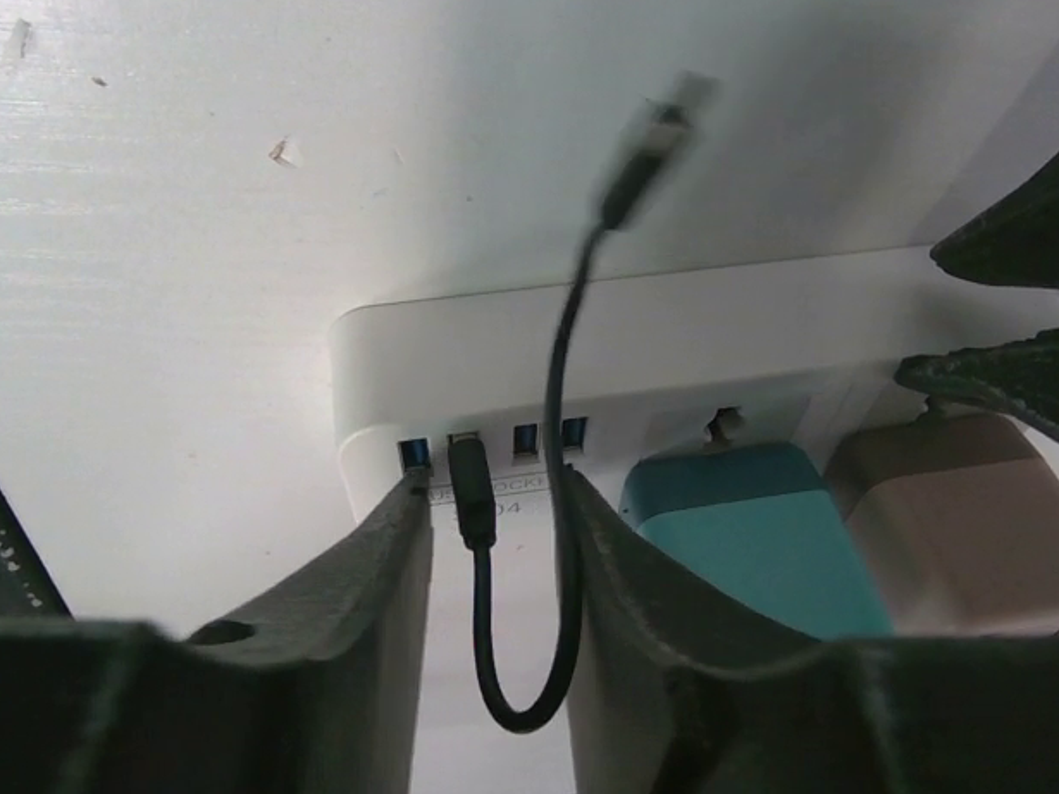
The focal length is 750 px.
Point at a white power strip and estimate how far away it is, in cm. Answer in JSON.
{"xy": [775, 341], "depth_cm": 14.5}
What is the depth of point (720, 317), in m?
0.148
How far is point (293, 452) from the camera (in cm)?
18.6
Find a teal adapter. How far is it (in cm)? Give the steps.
Position in the image: (729, 507)
Opposite edges: (664, 458), (880, 597)
Size in pixels = √((880 - 664)² + (597 - 458)²) = 257 px
Real size ≈ 4.7 cm
Distance from the camera = focal length · real size / size in pixels = 750 · 4.7 / 257 = 13.7 cm
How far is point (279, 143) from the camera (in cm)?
12.3
